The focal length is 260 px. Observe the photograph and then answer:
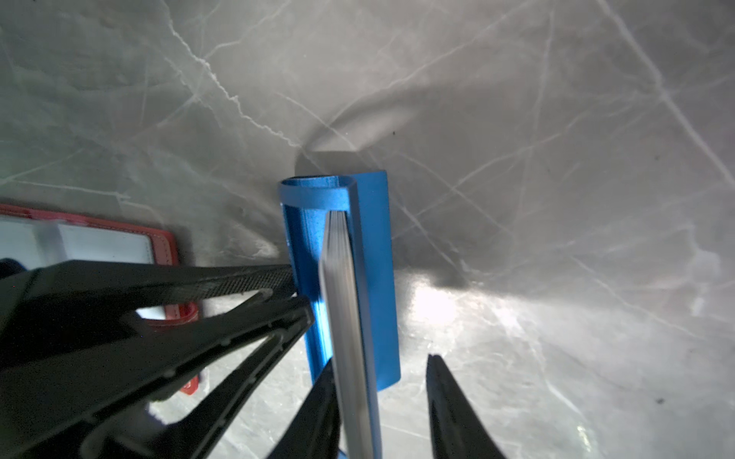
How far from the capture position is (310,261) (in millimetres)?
113

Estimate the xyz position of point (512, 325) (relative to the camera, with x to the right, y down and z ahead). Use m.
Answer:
(0.059, 0.045, 0.120)

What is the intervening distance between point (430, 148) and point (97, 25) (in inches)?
6.39

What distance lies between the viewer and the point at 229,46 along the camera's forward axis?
11.0 centimetres

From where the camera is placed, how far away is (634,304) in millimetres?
107

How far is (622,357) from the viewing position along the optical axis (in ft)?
0.374

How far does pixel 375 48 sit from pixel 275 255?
102 millimetres

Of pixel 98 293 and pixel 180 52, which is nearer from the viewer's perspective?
pixel 98 293

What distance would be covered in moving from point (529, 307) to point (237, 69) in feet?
0.533

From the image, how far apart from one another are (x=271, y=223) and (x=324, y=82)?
0.222 ft

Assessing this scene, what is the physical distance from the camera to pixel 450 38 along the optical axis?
0.095m

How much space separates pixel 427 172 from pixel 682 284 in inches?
4.31

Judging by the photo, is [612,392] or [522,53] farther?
[612,392]

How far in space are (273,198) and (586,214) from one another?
13.6cm

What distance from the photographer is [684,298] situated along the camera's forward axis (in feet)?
0.340

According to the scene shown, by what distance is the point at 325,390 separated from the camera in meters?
0.073

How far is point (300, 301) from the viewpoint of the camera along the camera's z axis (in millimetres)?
108

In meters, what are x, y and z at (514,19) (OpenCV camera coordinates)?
(0.045, -0.066, 0.090)

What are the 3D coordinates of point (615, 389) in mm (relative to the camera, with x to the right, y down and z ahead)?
(106, 73, 119)

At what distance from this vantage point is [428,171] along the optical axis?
0.357ft

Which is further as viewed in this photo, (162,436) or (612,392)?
(612,392)
